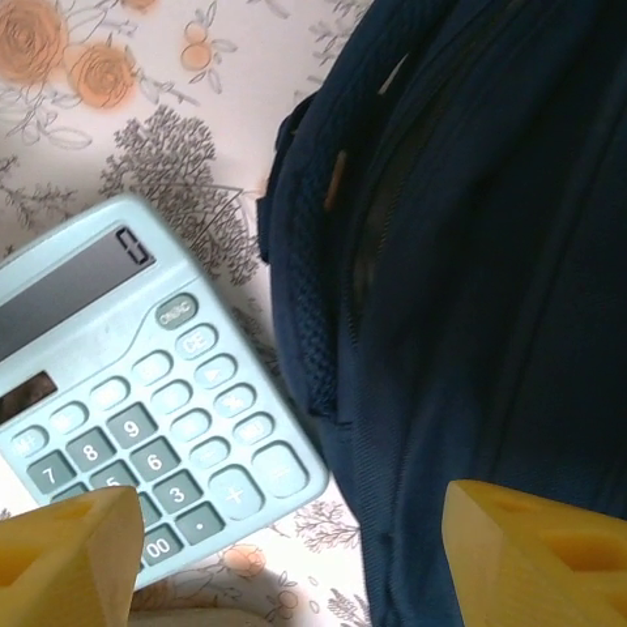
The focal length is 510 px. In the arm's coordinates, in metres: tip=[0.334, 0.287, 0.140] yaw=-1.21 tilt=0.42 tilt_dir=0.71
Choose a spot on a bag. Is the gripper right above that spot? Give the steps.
Bag: pixel (517, 261)
Where the gripper would land: (324, 409)
Offset right in the picture ≈ 0.055 m
Offset up in the picture ≈ 0.047 m
Picture right, in the arm's axes = (cos(yaw), sin(yaw)) = (cos(-1.21), sin(-1.21)) = (0.353, -0.936)
Picture up, in the arm's axes = (-sin(yaw), cos(yaw)) = (0.936, 0.353)
Move = offset right · picture right + offset up · picture up = 0.055 · (0.353, -0.936) + 0.047 · (0.936, 0.353) = (0.063, -0.035) m
New position = tip + move = (0.334, 0.287) + (0.063, -0.035) = (0.397, 0.252) m
Length of the move = √(0.063² + (-0.035)²) = 0.072 m
Lined up (within 0.02 m)? 0.072 ≥ 0.02, so no
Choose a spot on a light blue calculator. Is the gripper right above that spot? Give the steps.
Light blue calculator: pixel (126, 392)
Where the gripper would land: (324, 409)
Offset right in the picture ≈ -0.081 m
Offset up in the picture ≈ 0.000 m
Picture right, in the arm's axes = (cos(yaw), sin(yaw)) = (cos(-1.21), sin(-1.21)) = (0.353, -0.936)
Picture up, in the arm's axes = (-sin(yaw), cos(yaw)) = (0.936, 0.353)
Move = offset right · picture right + offset up · picture up = -0.081 · (0.353, -0.936) + 0.000 · (0.936, 0.353) = (-0.029, 0.076) m
New position = tip + move = (0.334, 0.287) + (-0.029, 0.076) = (0.305, 0.363) m
Length of the move = √((-0.029)² + 0.076²) = 0.081 m
Lined up (within 0.02 m)? 0.081 ≥ 0.02, so no
